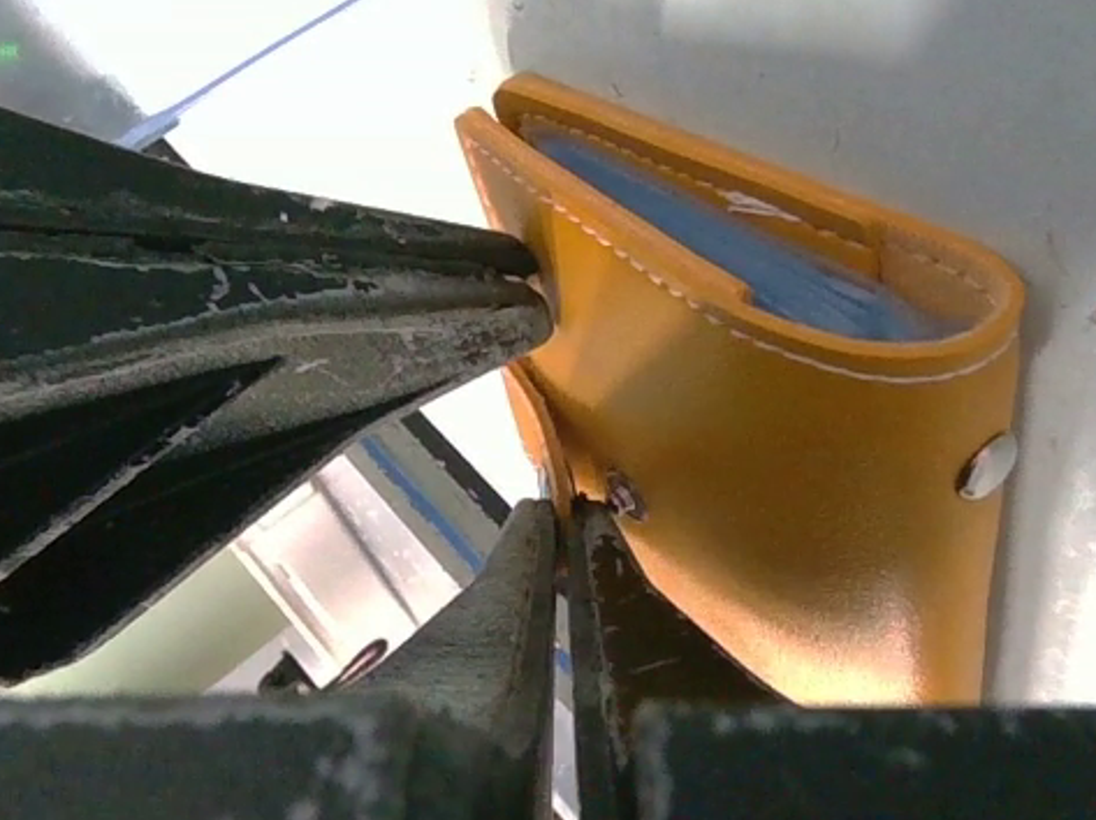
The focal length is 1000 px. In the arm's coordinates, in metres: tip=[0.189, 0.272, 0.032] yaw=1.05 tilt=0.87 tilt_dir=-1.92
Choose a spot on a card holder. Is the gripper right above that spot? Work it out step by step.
Card holder: pixel (768, 383)
Spot straight below the gripper: (669, 431)
Offset right in the picture ≈ 0.023 m
Offset up in the picture ≈ 0.058 m
Picture right, in the arm's axes = (cos(yaw), sin(yaw)) = (cos(1.05), sin(1.05)) = (0.498, 0.867)
Picture up, in the arm's axes = (-sin(yaw), cos(yaw)) = (-0.867, 0.498)
Move = offset right × picture right + offset up × picture up = 0.023 × (0.498, 0.867) + 0.058 × (-0.867, 0.498) = (-0.039, 0.049) m
Goal = tip + move = (0.189, 0.272) + (-0.039, 0.049) = (0.150, 0.321) m
Length of the move = √((-0.039)² + 0.049²) = 0.063 m
Lined up (within 0.02 m)? 0.063 ≥ 0.02, so no
